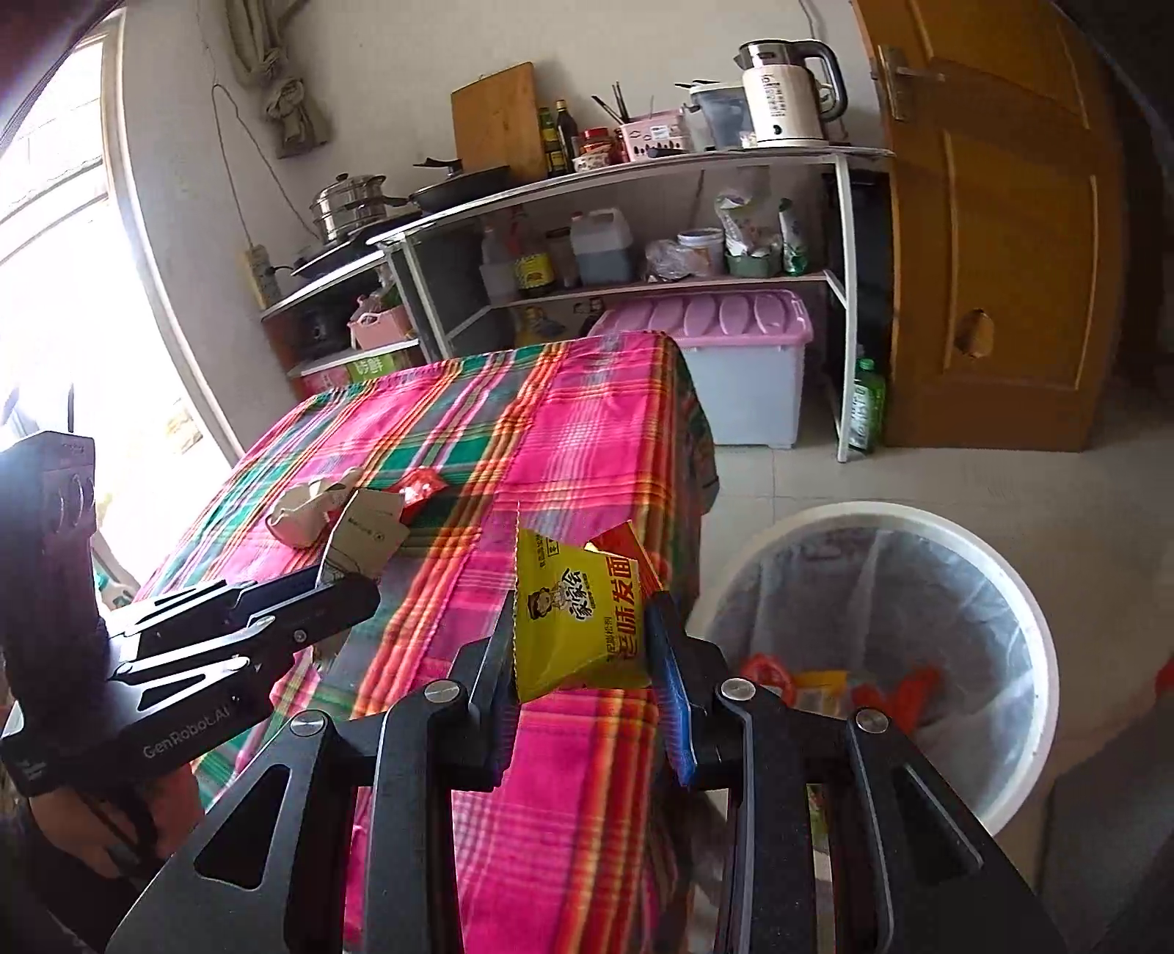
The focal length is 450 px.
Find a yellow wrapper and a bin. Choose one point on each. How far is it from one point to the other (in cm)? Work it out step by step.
Yellow wrapper: at (580, 607), depth ≈ 10.6 cm
Bin: at (882, 591), depth ≈ 28.5 cm
Offset across the image ≈ 23.3 cm
Depth offset = 28.5 − 10.6 = 17.9 cm
Distance = √(offset across the image² + depth offset²) = √(23.3² + 17.9²) = 29.4 cm
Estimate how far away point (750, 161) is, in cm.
70.5
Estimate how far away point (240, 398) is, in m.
1.182
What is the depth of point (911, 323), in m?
0.759
